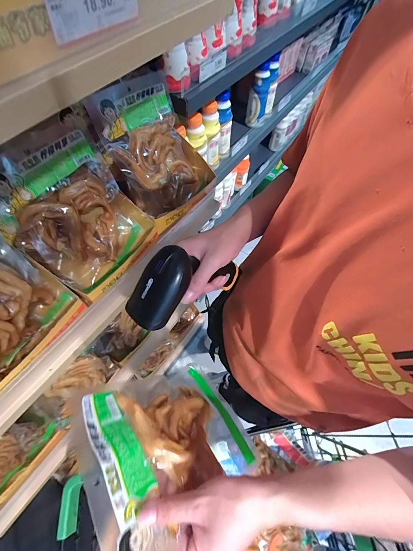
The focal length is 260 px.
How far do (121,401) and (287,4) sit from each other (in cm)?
103.9

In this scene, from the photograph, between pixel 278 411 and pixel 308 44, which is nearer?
pixel 278 411

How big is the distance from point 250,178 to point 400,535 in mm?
1151

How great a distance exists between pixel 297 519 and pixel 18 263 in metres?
0.468

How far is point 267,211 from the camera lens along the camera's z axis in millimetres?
402

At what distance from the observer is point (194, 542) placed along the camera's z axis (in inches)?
9.98

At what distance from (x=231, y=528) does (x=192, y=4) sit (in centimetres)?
56.0

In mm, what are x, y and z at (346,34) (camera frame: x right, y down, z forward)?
(724, -1254, 1300)

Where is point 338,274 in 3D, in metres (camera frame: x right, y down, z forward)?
(0.120, -0.002, 0.238)

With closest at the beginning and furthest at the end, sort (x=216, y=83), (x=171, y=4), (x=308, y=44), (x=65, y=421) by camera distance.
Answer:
(x=171, y=4) → (x=216, y=83) → (x=65, y=421) → (x=308, y=44)

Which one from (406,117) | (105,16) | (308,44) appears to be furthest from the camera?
(308,44)

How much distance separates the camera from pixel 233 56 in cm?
58.2

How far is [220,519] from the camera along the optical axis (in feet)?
0.853

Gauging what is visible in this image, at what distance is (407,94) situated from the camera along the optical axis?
0.175m

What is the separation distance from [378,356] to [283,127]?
51.88 inches

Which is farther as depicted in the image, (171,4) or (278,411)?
(278,411)

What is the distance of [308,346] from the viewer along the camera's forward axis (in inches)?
12.18

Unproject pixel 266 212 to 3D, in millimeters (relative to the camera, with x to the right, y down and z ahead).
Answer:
(93, -101, 402)

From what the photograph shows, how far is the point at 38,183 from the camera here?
1.238 ft

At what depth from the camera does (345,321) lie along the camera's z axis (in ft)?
0.768

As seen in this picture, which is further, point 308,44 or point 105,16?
point 308,44

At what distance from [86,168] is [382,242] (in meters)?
0.442

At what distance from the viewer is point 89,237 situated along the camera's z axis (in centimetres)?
44.3
